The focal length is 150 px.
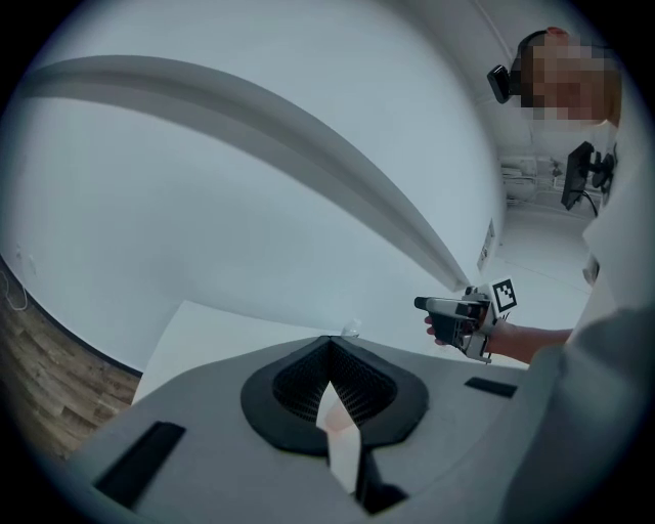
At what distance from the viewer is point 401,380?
0.178 ft

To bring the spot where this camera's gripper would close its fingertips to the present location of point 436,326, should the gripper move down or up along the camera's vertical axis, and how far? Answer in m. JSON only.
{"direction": "down", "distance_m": 0.082}

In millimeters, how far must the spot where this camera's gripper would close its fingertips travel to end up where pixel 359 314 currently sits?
834

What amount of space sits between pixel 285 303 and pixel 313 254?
0.835ft

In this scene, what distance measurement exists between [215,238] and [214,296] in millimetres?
229

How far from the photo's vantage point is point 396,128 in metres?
0.48

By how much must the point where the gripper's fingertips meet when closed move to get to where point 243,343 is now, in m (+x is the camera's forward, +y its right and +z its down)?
(0.321, -0.292, 0.210)

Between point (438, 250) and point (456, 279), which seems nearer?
point (438, 250)

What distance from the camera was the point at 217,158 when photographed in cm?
40.6

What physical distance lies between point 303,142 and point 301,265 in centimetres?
49.9

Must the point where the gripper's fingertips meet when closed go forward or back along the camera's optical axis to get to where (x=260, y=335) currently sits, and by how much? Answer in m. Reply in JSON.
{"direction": "forward", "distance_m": 0.400}

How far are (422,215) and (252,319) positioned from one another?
887 mm

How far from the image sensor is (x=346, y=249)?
721 millimetres

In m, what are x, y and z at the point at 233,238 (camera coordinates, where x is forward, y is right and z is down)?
(0.509, -0.353, -0.086)

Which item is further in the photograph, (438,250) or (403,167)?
(438,250)

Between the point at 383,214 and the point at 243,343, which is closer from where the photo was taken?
the point at 243,343

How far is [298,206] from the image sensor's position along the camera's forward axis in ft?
1.89

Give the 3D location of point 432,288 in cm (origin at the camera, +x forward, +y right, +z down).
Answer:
(119.8, 88.6, 22.3)

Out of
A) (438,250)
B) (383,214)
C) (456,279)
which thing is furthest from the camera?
(456,279)

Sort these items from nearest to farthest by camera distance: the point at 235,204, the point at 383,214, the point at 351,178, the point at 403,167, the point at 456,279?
the point at 235,204
the point at 403,167
the point at 351,178
the point at 383,214
the point at 456,279

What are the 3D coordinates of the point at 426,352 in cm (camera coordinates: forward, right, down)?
(166.2, 124.7, 117.7)

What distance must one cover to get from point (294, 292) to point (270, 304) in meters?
0.12

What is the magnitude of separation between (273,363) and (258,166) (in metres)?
0.61

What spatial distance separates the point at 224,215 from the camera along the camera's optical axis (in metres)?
0.47

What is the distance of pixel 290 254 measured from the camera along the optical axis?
0.61 metres

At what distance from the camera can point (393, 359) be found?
7.1cm

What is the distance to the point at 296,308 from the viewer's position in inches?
27.33
